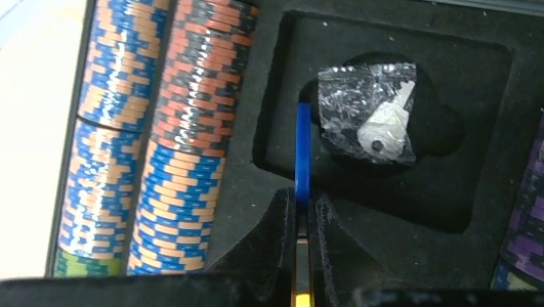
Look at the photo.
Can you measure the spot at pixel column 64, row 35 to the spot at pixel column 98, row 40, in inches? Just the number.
5.7

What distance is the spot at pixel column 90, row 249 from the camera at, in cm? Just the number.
22.9

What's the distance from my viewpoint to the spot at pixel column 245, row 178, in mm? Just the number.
194

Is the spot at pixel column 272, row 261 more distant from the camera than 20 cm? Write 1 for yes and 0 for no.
0

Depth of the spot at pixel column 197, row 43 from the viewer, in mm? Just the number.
185

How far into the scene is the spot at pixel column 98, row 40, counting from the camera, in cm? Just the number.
21.5

